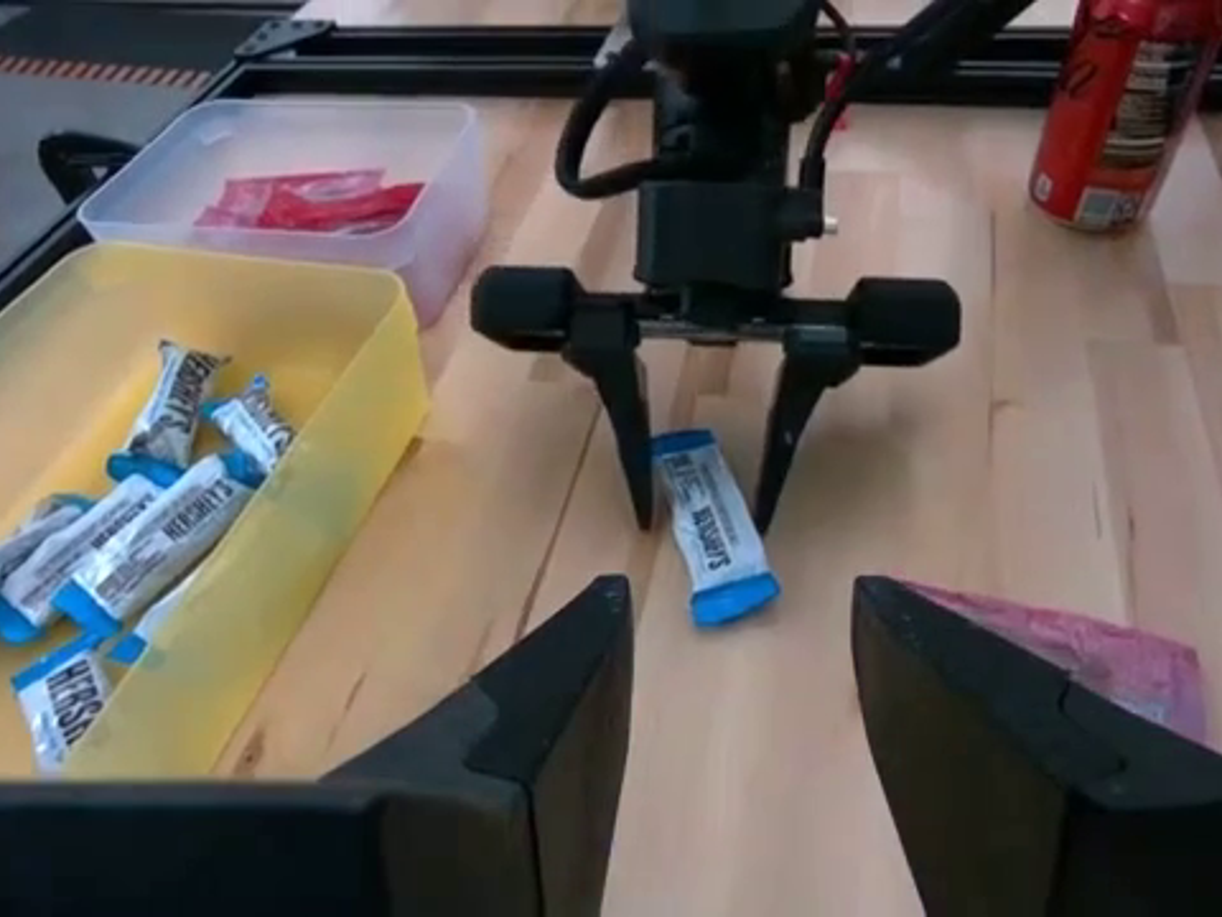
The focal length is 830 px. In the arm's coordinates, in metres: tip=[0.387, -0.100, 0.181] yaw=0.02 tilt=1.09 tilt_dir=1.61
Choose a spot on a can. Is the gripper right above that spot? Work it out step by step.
Can: pixel (1146, 42)
Where the gripper would land: below the image
Gap right in the image ≈ 0.201 m
Gap up in the image ≈ 0.327 m
Image right, in the arm's axes = (cos(yaw), sin(yaw)) = (cos(0.02), sin(0.02)) = (1.000, 0.020)
Image up, in the arm's axes = (-sin(yaw), cos(yaw)) = (-0.020, 1.000)
Move = gap right × image right + gap up × image up = 0.201 × (1.000, 0.020) + 0.327 × (-0.020, 1.000) = (0.194, 0.331) m
Goal = tip + move = (0.387, -0.100) + (0.194, 0.331) = (0.581, 0.231) m
Length of the move = √(0.194² + 0.331²) = 0.384 m
Lined up (within 0.02 m)? 0.384 ≥ 0.02, so no
